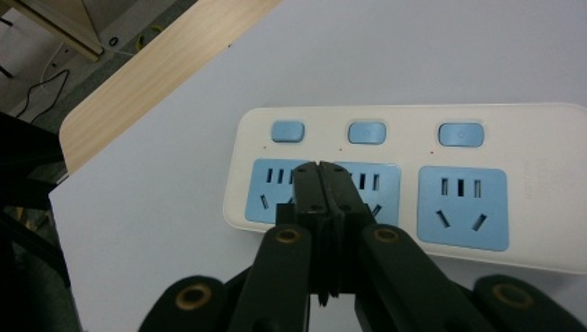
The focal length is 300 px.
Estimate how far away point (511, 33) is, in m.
0.171
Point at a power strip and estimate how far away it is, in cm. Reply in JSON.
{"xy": [470, 176], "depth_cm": 12.9}
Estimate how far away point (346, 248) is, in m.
0.079
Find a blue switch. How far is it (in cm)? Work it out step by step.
Pixel: (463, 134)
Endpoints: (461, 123), (461, 145)
Apparent span = 145 - 123 = 22 px
True span ≈ 1.0 cm
Distance from the camera = focal length × true span / apparent span = 300 × 1.0 / 22 = 13.6 cm
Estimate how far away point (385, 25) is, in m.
0.198
